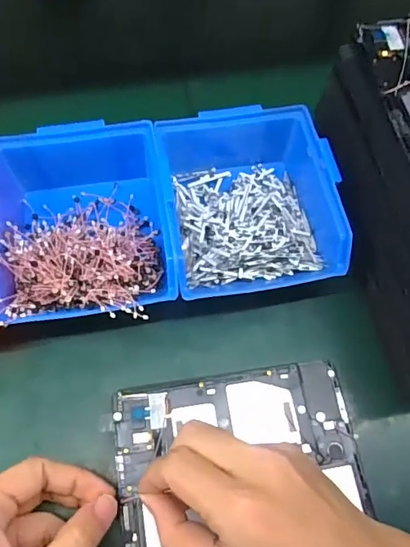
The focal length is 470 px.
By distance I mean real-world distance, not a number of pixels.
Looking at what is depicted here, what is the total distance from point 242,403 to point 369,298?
0.135m

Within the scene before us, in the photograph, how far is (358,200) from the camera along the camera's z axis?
14.16 inches

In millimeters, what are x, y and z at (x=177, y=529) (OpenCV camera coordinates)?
(-15, 137, 251)

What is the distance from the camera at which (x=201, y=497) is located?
0.223 m

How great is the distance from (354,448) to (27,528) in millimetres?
206

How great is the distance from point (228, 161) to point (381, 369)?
0.212 meters

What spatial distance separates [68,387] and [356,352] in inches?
8.43

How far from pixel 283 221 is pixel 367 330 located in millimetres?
106

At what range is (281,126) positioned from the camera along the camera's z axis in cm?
36.8

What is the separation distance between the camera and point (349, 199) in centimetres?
37.0

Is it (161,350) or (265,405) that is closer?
(265,405)

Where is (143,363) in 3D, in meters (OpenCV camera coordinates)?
(-0.045, 0.066, 0.342)

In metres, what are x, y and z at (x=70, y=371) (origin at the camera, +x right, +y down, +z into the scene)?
(-0.097, 0.071, 0.338)

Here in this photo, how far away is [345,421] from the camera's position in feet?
1.005

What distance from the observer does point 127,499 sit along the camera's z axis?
0.915 feet

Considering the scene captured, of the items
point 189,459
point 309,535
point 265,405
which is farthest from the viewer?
point 265,405

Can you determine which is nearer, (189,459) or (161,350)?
(189,459)

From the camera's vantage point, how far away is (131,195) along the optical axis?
0.389m

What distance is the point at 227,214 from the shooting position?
0.375 m

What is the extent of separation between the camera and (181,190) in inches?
15.28

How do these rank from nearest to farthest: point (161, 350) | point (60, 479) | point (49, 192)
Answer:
point (60, 479), point (161, 350), point (49, 192)

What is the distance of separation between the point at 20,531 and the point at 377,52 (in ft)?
1.252

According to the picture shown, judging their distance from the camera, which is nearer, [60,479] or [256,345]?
[60,479]
